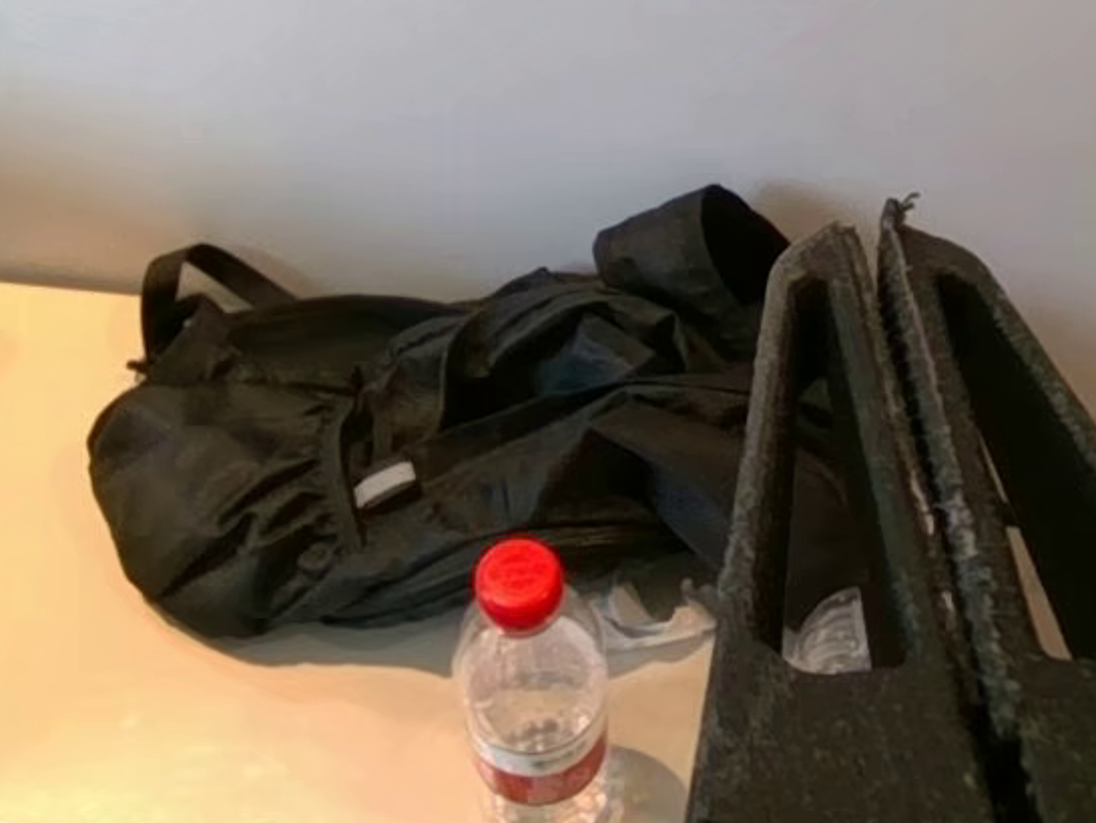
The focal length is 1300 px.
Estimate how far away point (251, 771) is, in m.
0.629
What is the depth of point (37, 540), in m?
0.703
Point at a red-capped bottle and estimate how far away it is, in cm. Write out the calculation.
Pixel: (532, 667)
Edge pixels: (466, 707), (607, 676)
Size in the image = √((607 - 466)² + (707 - 676)²) = 144 px
True size ≈ 5.7 cm
Depth = focal length × true size / size in the image = 1300 × 5.7 / 144 = 51.5 cm
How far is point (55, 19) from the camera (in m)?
0.674
